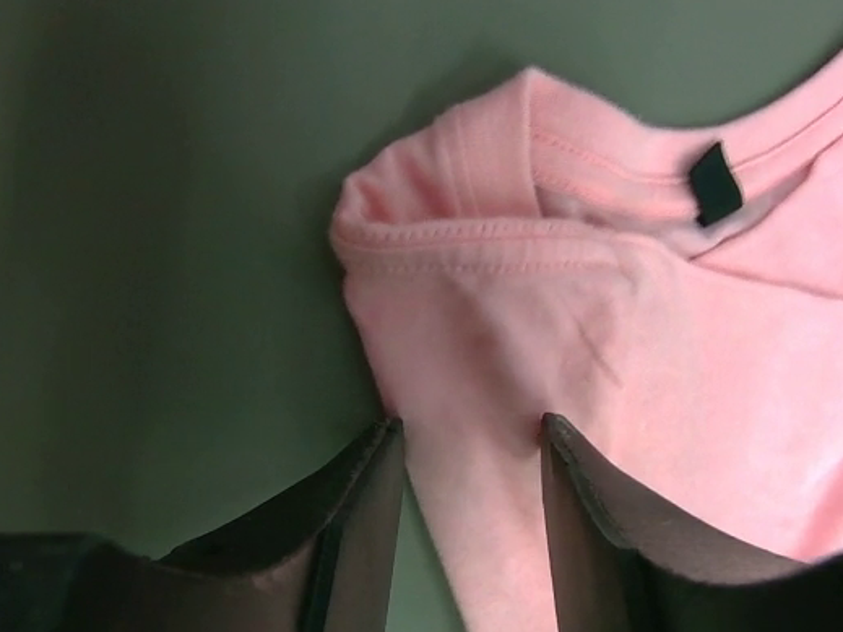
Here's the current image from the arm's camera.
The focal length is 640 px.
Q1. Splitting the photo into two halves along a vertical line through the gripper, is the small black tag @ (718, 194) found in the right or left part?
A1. Right.

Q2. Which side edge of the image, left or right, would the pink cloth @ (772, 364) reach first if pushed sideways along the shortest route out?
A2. Right.

